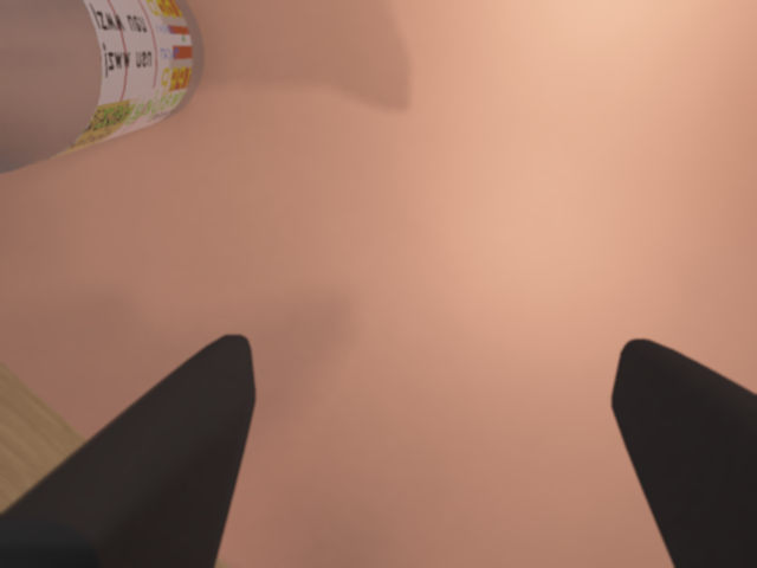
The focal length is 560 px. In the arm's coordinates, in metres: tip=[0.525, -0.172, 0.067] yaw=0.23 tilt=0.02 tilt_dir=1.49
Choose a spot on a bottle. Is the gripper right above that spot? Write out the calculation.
Bottle: at (90, 72)
Spot straight below the gripper: (408, 203)
Error right in the image ~ -0.084 m
Error up in the image ~ 0.059 m
Image right, in the arm's axes = (cos(yaw), sin(yaw)) = (cos(0.23), sin(0.23)) = (0.974, 0.228)
Image up, in the arm's axes = (-sin(yaw), cos(yaw)) = (-0.228, 0.974)
Move = error right * image right + error up * image up = -0.084 * (0.974, 0.228) + 0.059 * (-0.228, 0.974) = (-0.095, 0.038) m
Target = tip + move = (0.525, -0.172) + (-0.095, 0.038) = (0.430, -0.134) m
Length of the move = sqrt((-0.095)**2 + 0.038**2) = 0.102 m
Lined up (within 0.02 m)? 0.102 >= 0.02, so no
